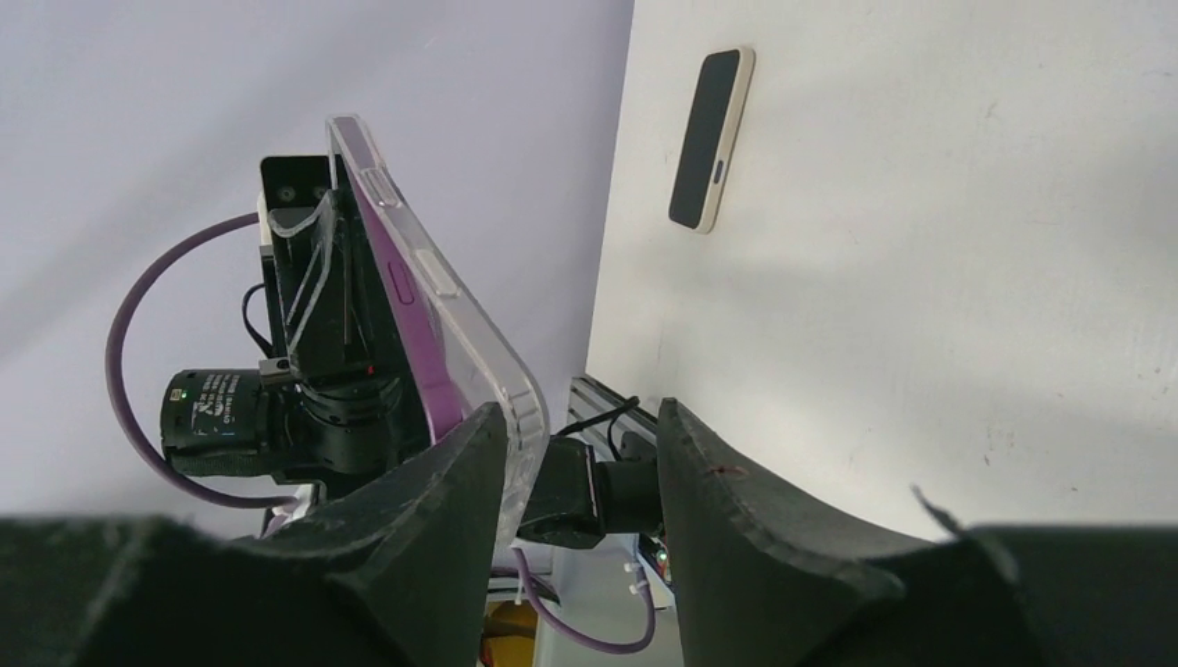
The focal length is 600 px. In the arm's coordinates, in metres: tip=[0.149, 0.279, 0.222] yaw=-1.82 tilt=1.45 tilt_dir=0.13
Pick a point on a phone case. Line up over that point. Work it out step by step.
Phone case: at (478, 341)
Going straight down, the gripper lands at: (1136, 441)
Offset right in the image ~ -0.002 m
Offset up in the image ~ 0.016 m
Image right, in the arm's axes = (cos(yaw), sin(yaw)) = (cos(-1.82), sin(-1.82)) = (-0.247, -0.969)
Image up, in the arm's axes = (-sin(yaw), cos(yaw)) = (0.969, -0.247)
Move = offset right * image right + offset up * image up = -0.002 * (-0.247, -0.969) + 0.016 * (0.969, -0.247) = (0.016, -0.002) m
Target = tip + move = (0.149, 0.279) + (0.016, -0.002) = (0.165, 0.277) m
Distance to move = sqrt(0.016**2 + (-0.002)**2) = 0.016 m
Lined up before the move (within 0.02 m)? 0.016 < 0.02, so yes
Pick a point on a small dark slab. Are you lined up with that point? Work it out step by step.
Small dark slab: at (709, 139)
Going straight down, the gripper lands at: (1136, 441)
Offset right in the image ~ -0.239 m
Offset up in the image ~ 0.282 m
Image right, in the arm's axes = (cos(yaw), sin(yaw)) = (cos(-1.82), sin(-1.82)) = (-0.247, -0.969)
Image up, in the arm's axes = (-sin(yaw), cos(yaw)) = (0.969, -0.247)
Move = offset right * image right + offset up * image up = -0.239 * (-0.247, -0.969) + 0.282 * (0.969, -0.247) = (0.332, 0.162) m
Target = tip + move = (0.149, 0.279) + (0.332, 0.162) = (0.481, 0.441) m
Distance to move = sqrt(0.332**2 + 0.162**2) = 0.369 m
Lined up (within 0.02 m)? 0.369 >= 0.02, so no
